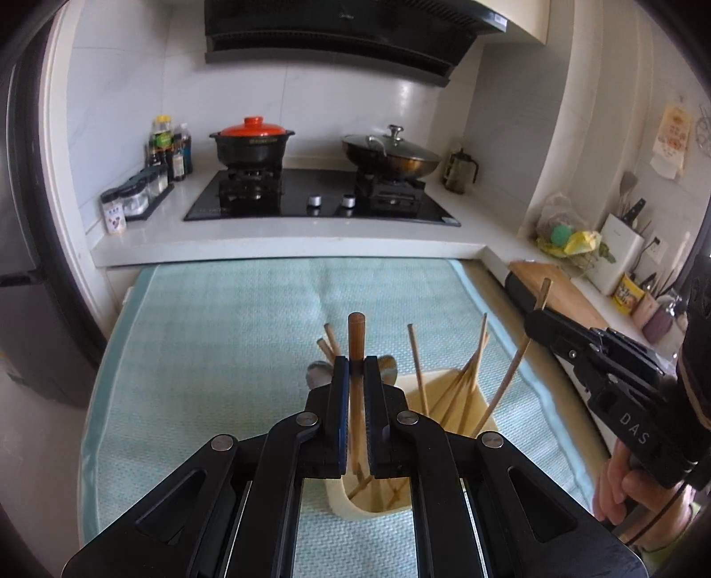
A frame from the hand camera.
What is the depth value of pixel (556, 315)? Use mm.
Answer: 134
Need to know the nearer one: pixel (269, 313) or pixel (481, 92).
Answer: pixel (269, 313)
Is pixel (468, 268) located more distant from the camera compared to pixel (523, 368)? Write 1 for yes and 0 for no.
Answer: 1
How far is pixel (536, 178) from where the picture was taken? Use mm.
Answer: 695
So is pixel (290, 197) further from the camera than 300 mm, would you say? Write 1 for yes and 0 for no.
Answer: 1
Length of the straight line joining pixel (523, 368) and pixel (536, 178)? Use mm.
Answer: 636
